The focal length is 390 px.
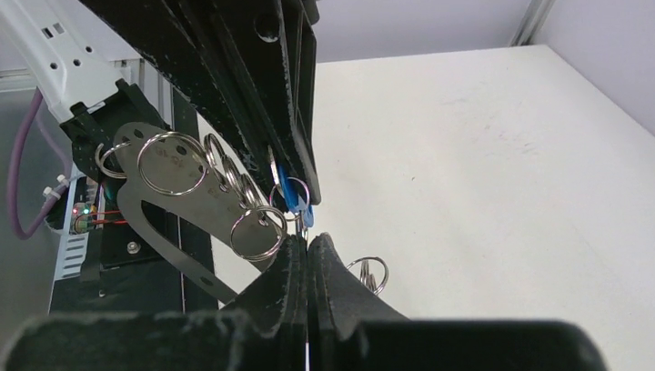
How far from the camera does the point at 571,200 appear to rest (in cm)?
53.7

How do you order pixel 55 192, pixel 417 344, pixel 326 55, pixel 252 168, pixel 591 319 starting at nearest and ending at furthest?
pixel 417 344 → pixel 252 168 → pixel 591 319 → pixel 55 192 → pixel 326 55

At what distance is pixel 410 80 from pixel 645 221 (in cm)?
39.4

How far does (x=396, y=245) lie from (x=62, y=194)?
40.9 centimetres

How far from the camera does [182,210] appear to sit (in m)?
0.150

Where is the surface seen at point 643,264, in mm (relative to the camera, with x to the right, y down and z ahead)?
(377, 94, 477)

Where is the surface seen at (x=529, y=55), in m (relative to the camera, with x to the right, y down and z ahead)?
(0.395, -0.256, 0.791)

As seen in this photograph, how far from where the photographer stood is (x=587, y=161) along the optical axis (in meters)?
0.593

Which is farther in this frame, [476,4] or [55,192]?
[476,4]

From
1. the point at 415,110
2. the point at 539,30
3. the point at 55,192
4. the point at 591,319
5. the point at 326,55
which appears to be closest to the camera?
the point at 591,319

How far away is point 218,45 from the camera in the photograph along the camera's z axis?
12.6 centimetres

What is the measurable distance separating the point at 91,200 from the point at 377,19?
567 millimetres

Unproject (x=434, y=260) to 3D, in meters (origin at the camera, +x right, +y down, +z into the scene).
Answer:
(0.122, 0.087, 0.454)

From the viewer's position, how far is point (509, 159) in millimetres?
581

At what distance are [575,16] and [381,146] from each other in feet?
1.611

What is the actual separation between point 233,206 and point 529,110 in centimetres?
65.1

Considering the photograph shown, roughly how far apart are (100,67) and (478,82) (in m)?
0.597

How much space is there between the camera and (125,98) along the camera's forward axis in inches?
15.29

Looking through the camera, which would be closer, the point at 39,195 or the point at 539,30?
the point at 39,195

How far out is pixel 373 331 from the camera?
3.3 centimetres

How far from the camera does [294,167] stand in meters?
0.157

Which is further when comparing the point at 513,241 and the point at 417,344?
the point at 513,241

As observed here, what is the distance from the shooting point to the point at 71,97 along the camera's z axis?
0.351 metres
